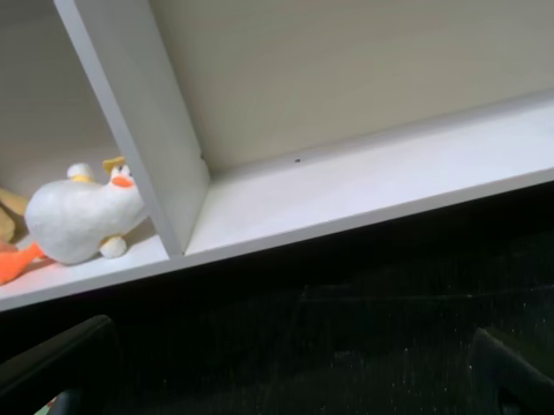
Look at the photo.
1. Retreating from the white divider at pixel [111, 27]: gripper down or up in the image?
down
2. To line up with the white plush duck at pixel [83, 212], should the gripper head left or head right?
left
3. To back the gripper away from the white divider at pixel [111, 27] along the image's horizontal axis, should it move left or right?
right
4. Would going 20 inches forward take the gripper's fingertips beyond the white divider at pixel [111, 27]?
yes
